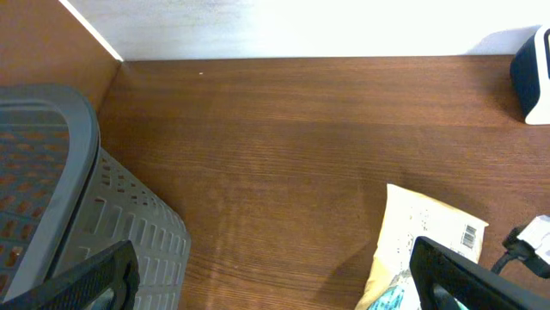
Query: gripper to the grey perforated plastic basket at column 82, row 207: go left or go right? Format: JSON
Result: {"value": "left"}
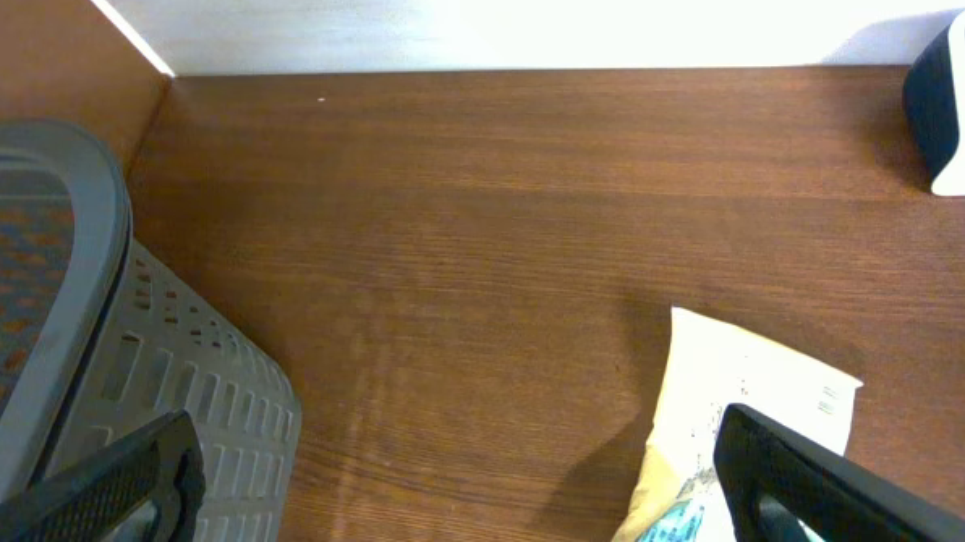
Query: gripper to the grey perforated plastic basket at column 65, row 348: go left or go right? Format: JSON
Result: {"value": "left"}
